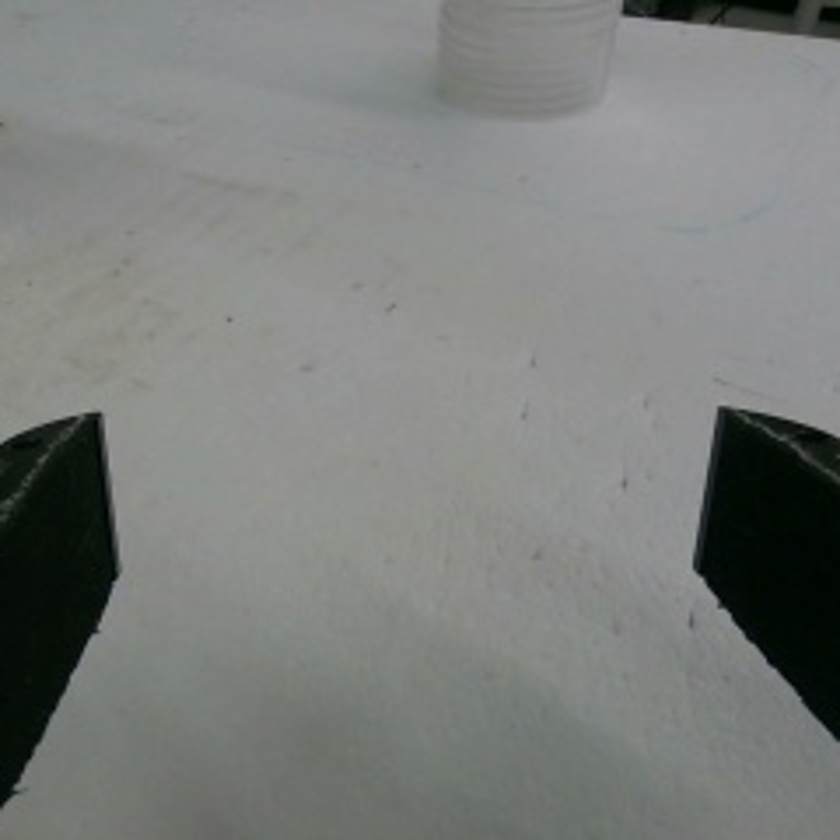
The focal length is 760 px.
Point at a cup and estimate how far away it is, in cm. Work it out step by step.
Position in the image: (523, 47)
Endpoints: (442, 59), (607, 59)
Size in pixels = 607 - 442 = 165 px
True size ≈ 6.3 cm
Depth = focal length · true size / size in pixels = 760 · 6.3 / 165 = 29.0 cm
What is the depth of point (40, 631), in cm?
7.8
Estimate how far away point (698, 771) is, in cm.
11.5
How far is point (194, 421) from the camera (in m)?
0.180
